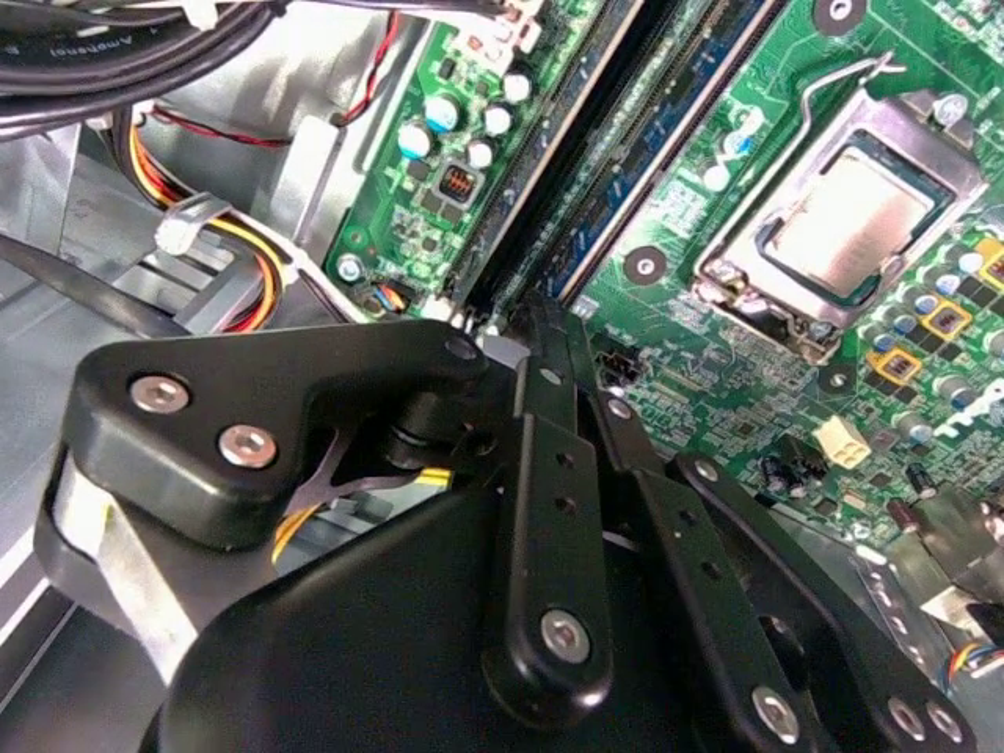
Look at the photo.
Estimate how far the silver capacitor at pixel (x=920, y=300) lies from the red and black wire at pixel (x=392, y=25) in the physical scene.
approx. 6.3 inches
